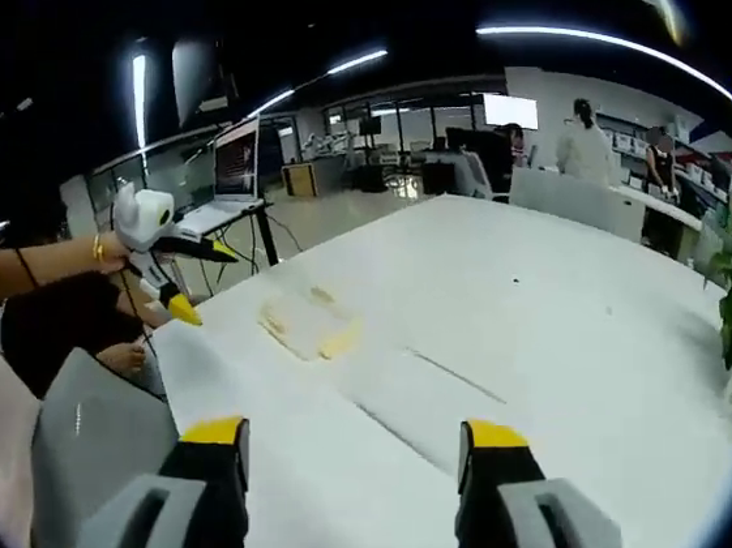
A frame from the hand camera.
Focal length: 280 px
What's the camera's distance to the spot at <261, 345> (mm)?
The distance from the camera to the spot at <261, 345> is 397 mm.
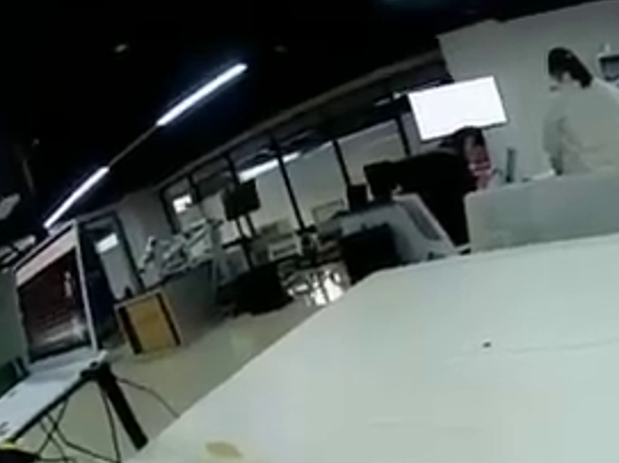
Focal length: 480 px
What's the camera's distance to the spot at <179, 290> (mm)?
The distance from the camera to the spot at <179, 290> is 4887 mm.
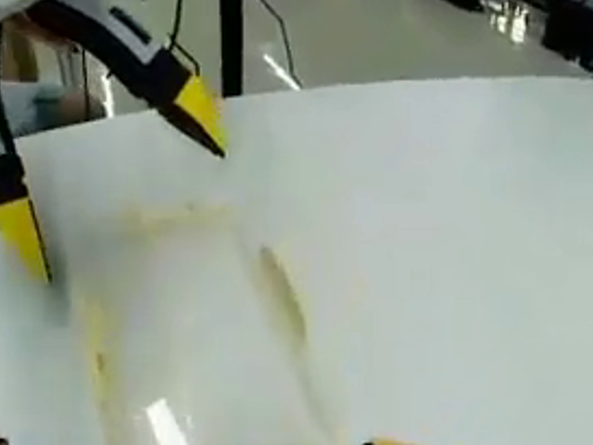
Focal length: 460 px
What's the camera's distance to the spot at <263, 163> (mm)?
The distance from the camera to the spot at <263, 163> is 363 mm.
